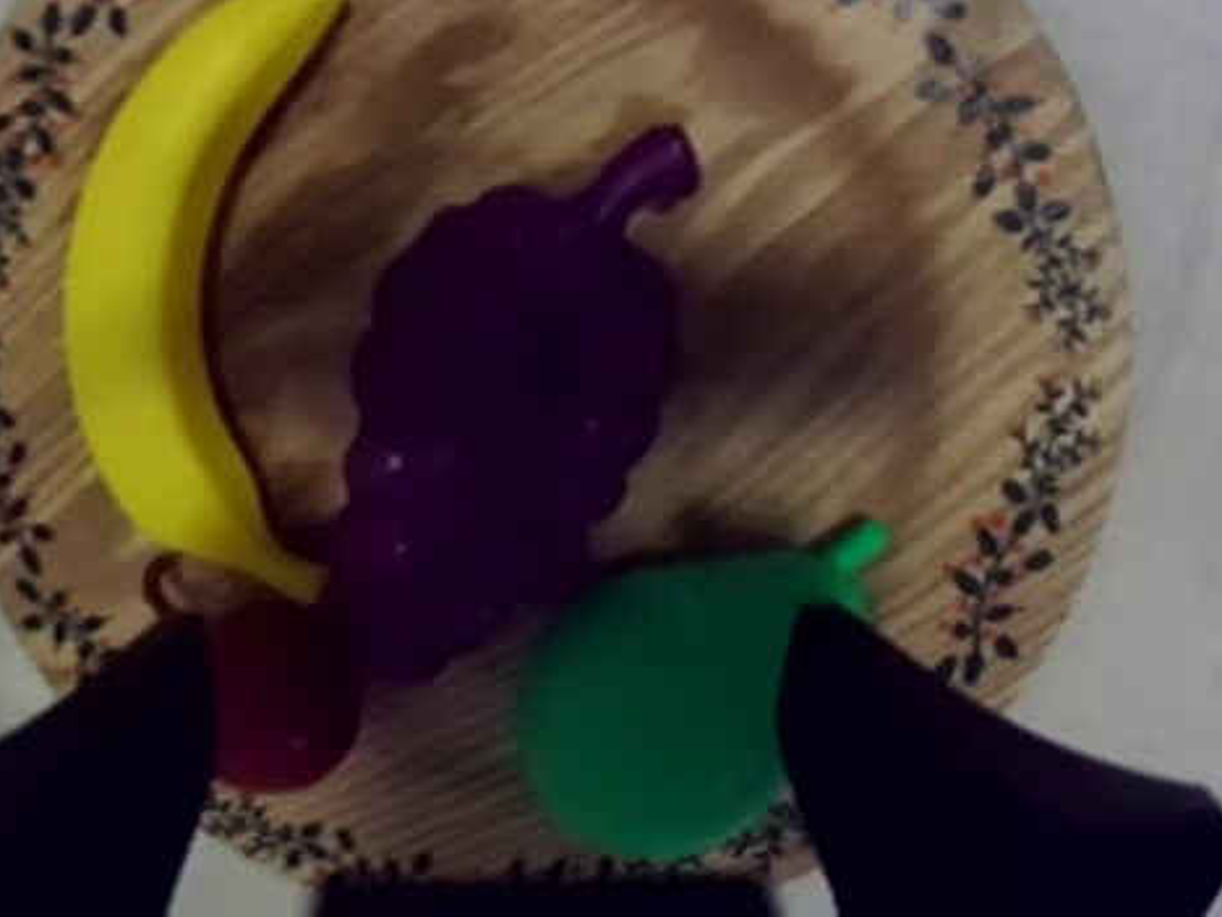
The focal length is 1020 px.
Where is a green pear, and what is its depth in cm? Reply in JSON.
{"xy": [669, 709], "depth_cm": 20.1}
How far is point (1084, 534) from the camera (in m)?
0.219
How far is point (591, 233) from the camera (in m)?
0.194
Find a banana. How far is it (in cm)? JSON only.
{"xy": [160, 301], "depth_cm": 22.8}
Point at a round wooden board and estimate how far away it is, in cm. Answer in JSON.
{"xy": [855, 249], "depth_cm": 22.6}
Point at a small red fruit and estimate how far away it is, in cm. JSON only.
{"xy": [283, 709], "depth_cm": 23.5}
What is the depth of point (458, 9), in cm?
23.0
